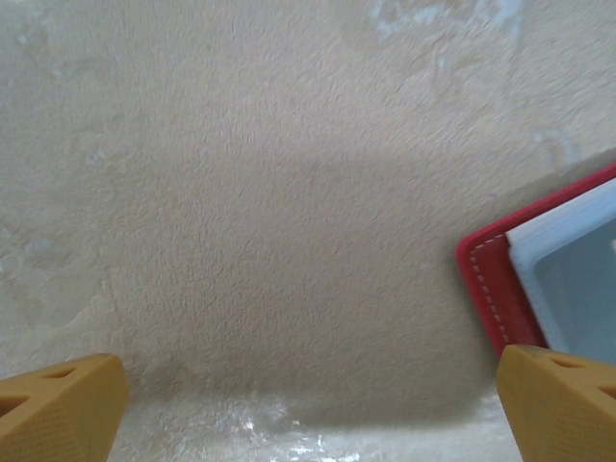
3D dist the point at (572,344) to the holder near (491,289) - 26mm
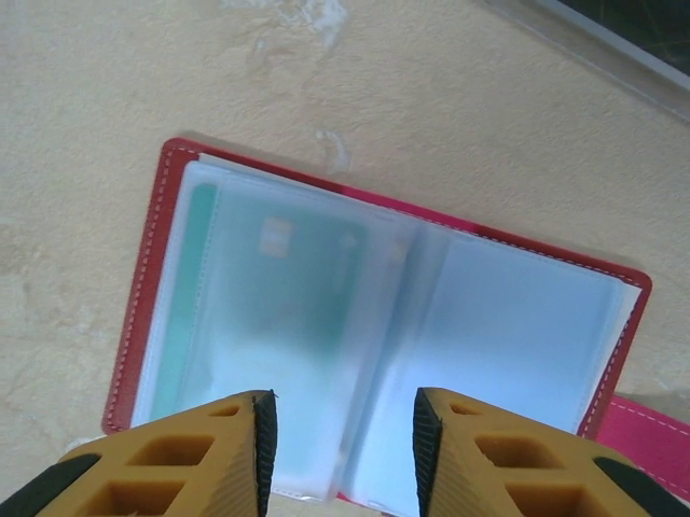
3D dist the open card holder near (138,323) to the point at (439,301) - 103mm
